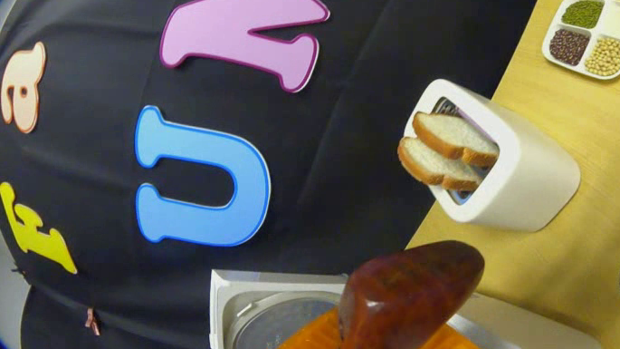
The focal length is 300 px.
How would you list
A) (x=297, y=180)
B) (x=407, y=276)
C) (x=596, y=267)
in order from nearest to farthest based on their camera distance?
1. (x=407, y=276)
2. (x=596, y=267)
3. (x=297, y=180)

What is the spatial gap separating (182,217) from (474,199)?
1.817 ft

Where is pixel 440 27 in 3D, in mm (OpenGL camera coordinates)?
(232, 323, -450)

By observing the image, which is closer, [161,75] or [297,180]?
[161,75]

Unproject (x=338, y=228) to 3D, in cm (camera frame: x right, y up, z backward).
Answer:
(6.2, -13.7, -63.3)

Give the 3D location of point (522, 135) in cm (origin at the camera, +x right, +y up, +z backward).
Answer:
(20.4, 4.5, -22.6)

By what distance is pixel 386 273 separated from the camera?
77 millimetres

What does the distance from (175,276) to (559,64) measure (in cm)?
90.4

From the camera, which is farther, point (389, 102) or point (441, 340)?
point (389, 102)

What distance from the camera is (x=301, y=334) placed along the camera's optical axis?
106 millimetres

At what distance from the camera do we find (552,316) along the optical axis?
9.35 inches

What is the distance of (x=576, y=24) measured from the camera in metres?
0.239

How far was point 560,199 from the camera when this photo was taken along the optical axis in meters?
0.255

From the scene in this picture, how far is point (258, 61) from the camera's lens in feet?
1.539

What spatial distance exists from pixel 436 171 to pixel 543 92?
0.870 ft

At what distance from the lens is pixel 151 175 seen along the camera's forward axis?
54.5cm

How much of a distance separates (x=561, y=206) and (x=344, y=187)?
16.14 inches

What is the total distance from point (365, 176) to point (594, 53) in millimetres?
495

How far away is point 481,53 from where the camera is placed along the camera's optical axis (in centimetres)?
47.3

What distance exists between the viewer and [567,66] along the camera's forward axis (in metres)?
0.269

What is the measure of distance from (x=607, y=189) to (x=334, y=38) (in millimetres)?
497

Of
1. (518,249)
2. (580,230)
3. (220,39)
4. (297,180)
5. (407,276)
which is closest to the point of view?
(407,276)

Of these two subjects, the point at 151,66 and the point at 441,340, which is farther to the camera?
the point at 151,66
